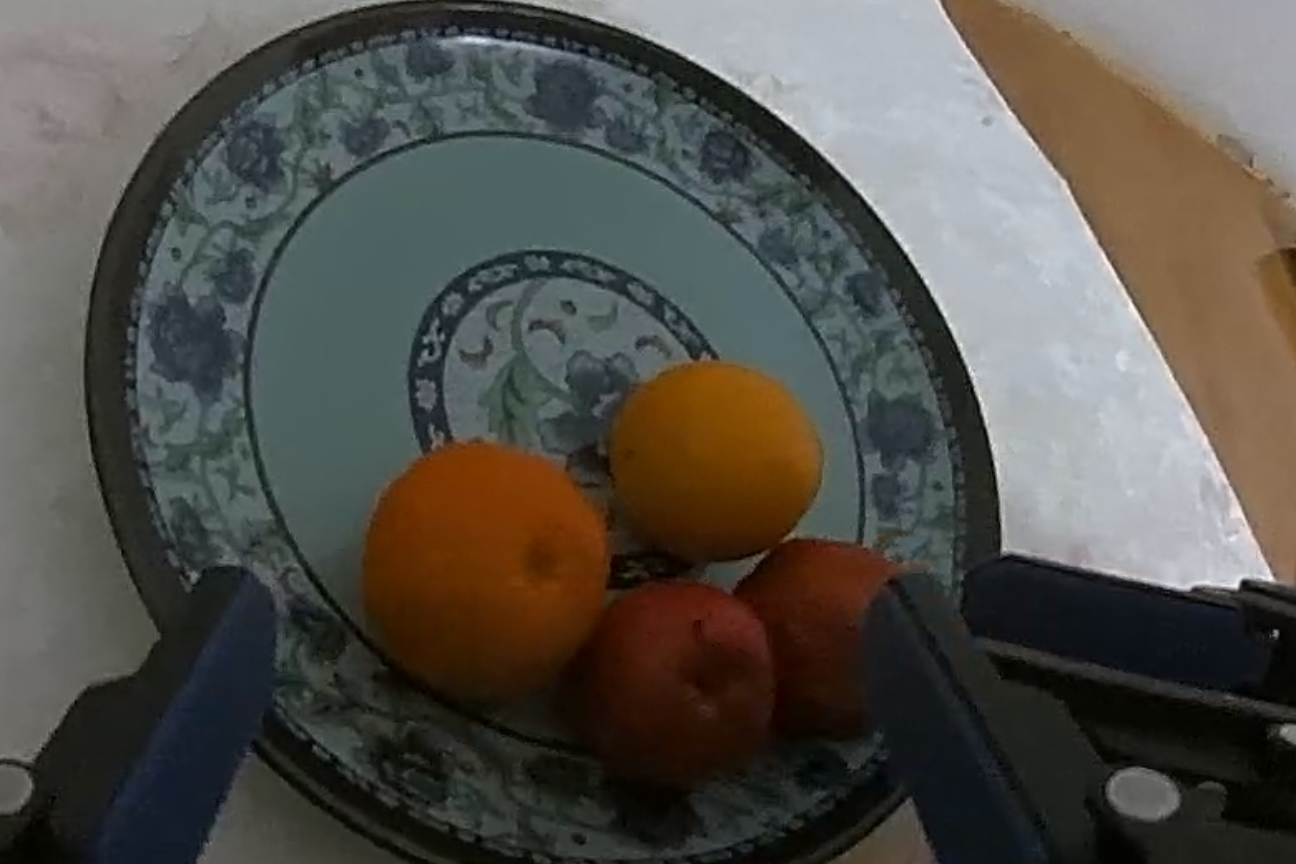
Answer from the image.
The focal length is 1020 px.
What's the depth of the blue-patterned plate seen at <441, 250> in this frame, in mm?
192 mm
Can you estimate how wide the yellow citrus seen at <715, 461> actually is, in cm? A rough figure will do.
4 cm
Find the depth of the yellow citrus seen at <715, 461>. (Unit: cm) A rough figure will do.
16 cm
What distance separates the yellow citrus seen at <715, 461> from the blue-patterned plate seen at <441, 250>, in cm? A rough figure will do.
7 cm
